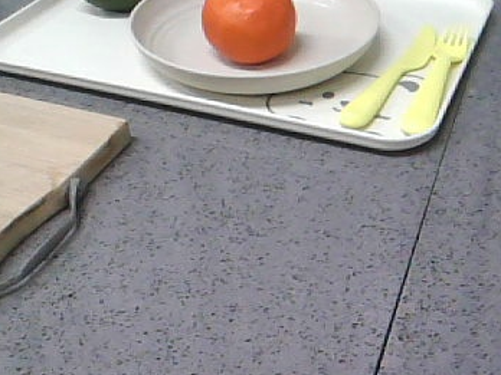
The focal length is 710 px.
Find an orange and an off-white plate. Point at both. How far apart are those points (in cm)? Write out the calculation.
Orange: pixel (248, 17), depth ≈ 51.7 cm
Off-white plate: pixel (333, 40), depth ≈ 59.0 cm
Offset in the image plane ≈ 6.6 cm
Depth offset = 59.0 - 51.7 = 7.3 cm
Total distance = sqrt(offset in the image plane^2 + depth offset^2) = sqrt(6.6^2 + 7.3^2) = 9.8 cm
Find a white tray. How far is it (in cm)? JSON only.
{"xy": [51, 46], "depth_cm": 58.8}
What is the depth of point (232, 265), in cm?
39.0
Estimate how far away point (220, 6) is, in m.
0.523
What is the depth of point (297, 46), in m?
0.583
